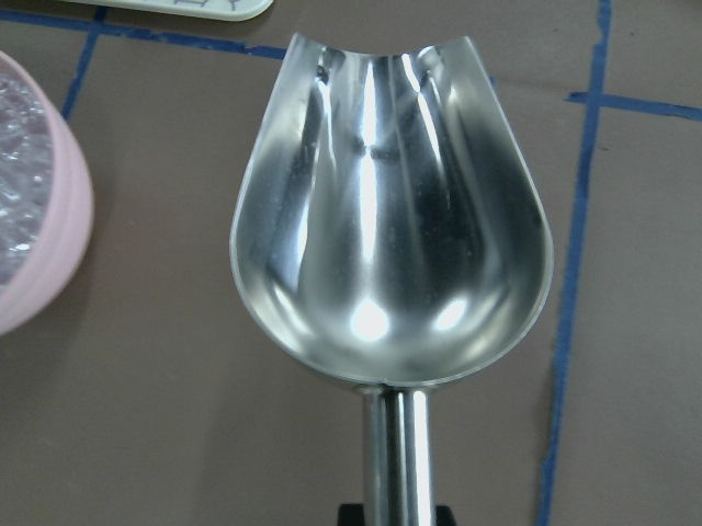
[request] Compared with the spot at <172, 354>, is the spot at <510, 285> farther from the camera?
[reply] no
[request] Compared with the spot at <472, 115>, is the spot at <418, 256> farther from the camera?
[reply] no
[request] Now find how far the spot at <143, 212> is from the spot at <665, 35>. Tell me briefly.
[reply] My estimate is 40.9 centimetres.
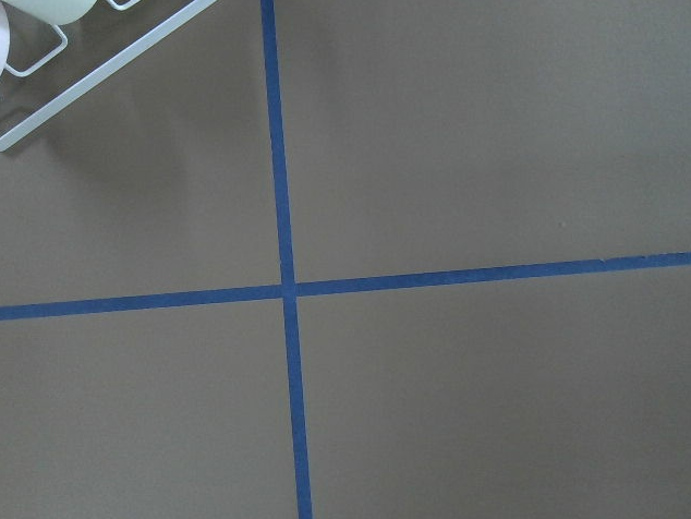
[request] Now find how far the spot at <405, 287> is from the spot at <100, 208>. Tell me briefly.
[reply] My estimate is 22.6 centimetres.
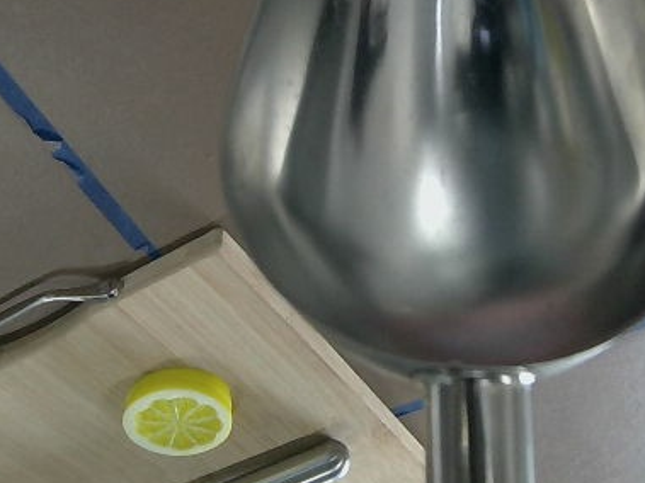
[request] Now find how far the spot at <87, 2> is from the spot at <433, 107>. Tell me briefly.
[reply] My estimate is 25.7 centimetres.
